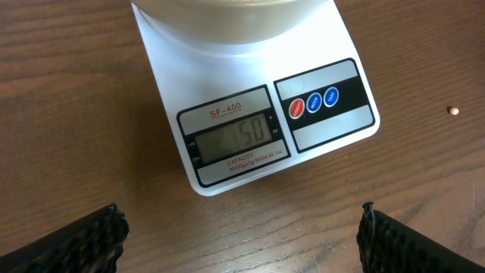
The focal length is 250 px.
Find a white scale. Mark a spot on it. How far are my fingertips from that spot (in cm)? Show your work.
Where the fingertips would meet: at (241, 223), depth: about 9.5 cm
White scale: at (268, 99), depth: about 17.5 cm
Forward = object depth - fingertip depth = 17.5 - 9.5 = 8.0 cm
Right of the fingertips: about 1.8 cm
Down from the fingertips: about -6.0 cm
Total distance = sqrt(forward^2 + right^2 + down^2) = sqrt(8.0^2 + 1.8^2 + (-6.0)^2) = 10.2 cm
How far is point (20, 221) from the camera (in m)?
0.17
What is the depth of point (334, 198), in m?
0.19
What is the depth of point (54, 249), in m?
0.06
